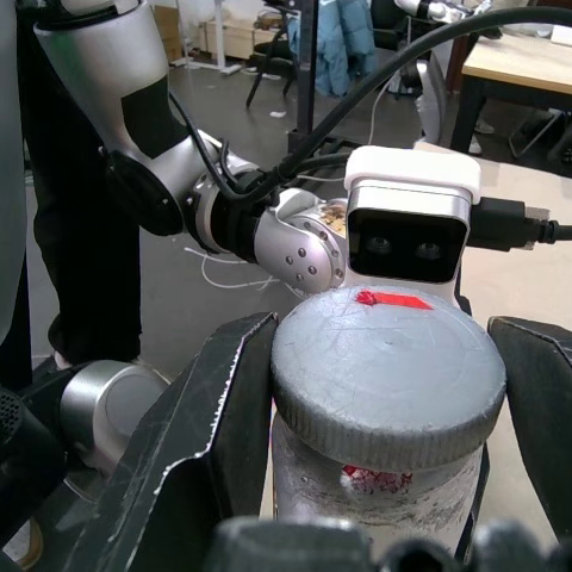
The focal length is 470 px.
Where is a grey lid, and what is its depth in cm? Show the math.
Pixel: (387, 387)
Opposite edges: (274, 378), (504, 378)
Span in the image = 504 - 274 = 230 px
True span: about 4.2 cm
Depth = focal length * true span / span in the image = 470 * 4.2 / 230 = 8.6 cm
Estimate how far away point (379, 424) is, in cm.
7.6
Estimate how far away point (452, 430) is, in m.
0.077
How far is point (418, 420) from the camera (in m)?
0.077
